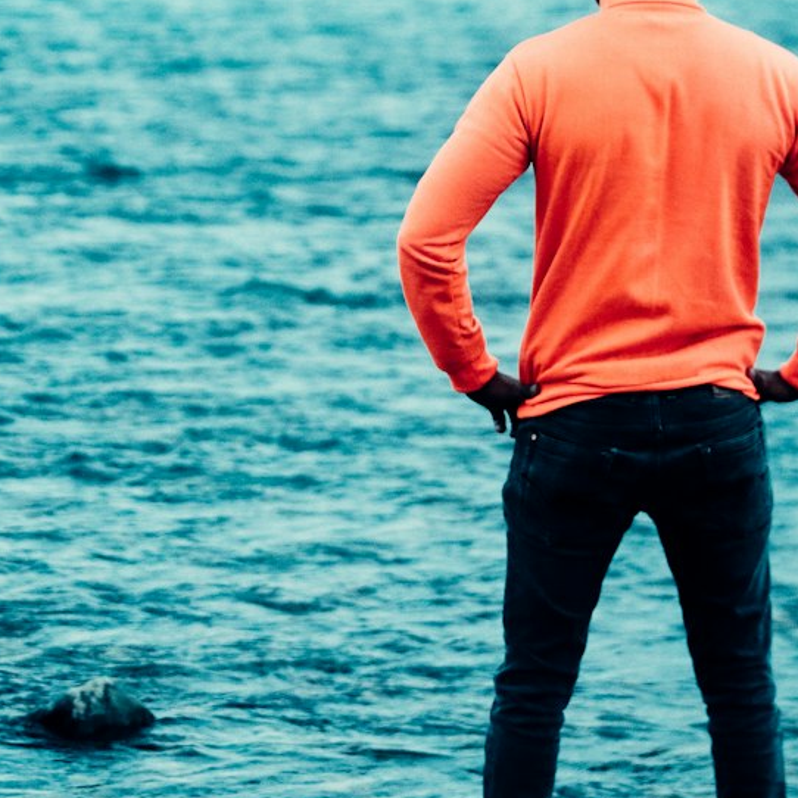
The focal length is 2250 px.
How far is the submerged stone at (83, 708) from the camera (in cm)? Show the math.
Endpoints: (28, 719), (154, 717)
True span ≈ 33.8 cm
Span in the image = √((154 - 28)² + (719 - 717)²) = 126 px
Depth = focal length × true span / span in the image = 2250 × 33.8 / 126 = 603.6 cm
